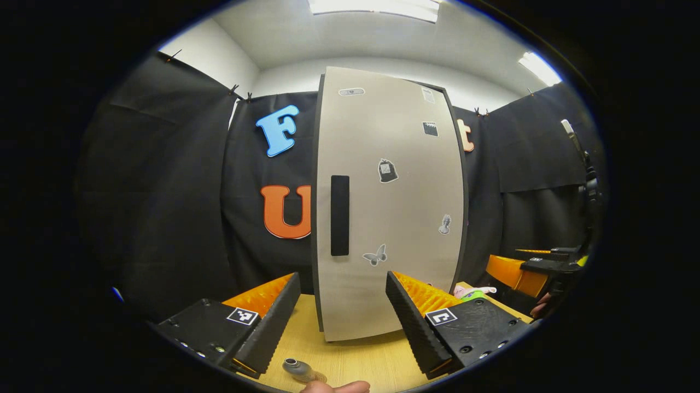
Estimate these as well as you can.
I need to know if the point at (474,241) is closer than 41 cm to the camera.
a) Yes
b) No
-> b
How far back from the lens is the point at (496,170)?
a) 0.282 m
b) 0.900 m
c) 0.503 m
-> b
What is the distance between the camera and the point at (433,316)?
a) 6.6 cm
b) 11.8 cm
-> a
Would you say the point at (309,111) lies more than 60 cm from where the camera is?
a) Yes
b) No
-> a
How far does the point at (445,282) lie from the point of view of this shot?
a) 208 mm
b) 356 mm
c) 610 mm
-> b
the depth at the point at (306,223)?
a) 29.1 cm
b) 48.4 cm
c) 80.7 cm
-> c
